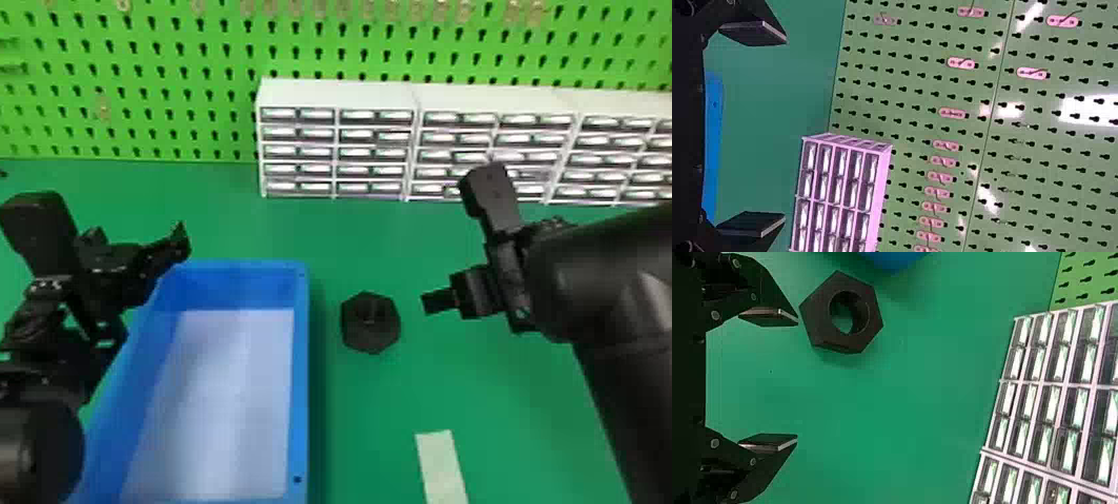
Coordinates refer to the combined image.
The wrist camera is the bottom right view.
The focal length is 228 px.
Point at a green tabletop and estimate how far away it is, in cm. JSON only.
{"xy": [909, 409], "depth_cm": 38.7}
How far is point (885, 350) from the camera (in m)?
0.354
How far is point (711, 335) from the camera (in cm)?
23.6
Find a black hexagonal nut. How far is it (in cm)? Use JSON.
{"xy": [819, 331], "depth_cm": 25.2}
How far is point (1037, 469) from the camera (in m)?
0.411
